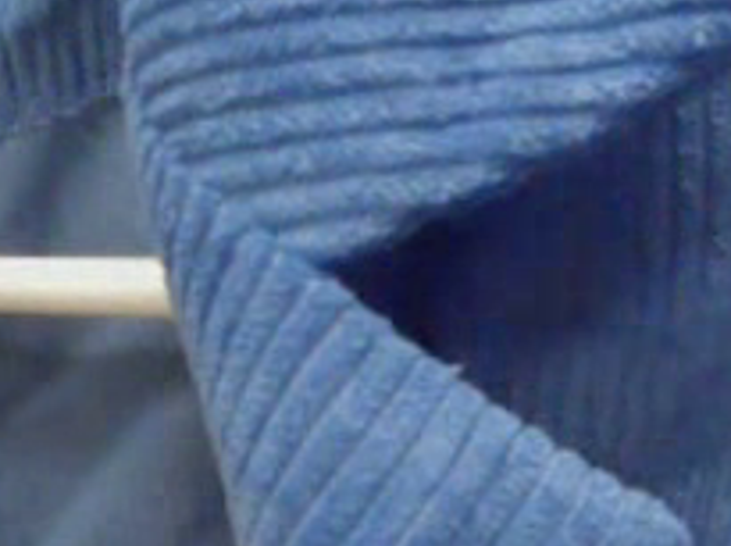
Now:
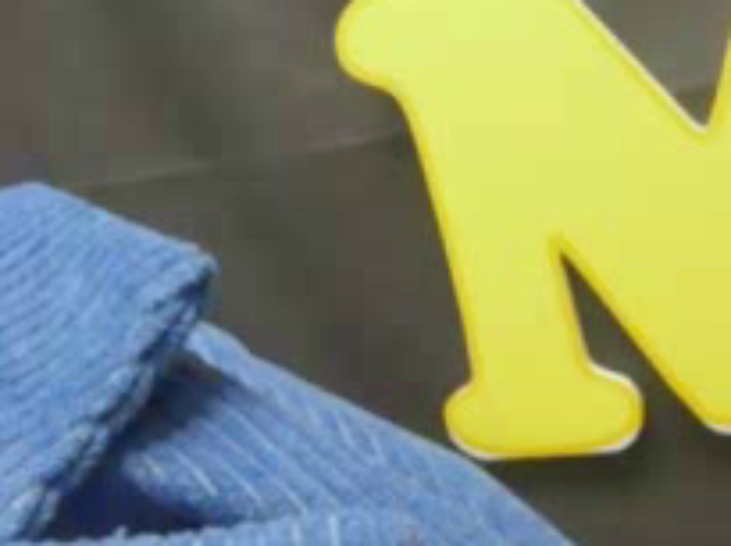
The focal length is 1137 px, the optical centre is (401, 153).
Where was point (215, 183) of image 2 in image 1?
out of view
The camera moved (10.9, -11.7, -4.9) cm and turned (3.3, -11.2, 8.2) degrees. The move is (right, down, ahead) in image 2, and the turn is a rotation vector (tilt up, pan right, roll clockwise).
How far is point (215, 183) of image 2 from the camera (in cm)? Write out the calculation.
Same point in image 1: out of view, so can't triangulate
Depth: about 66.9 cm
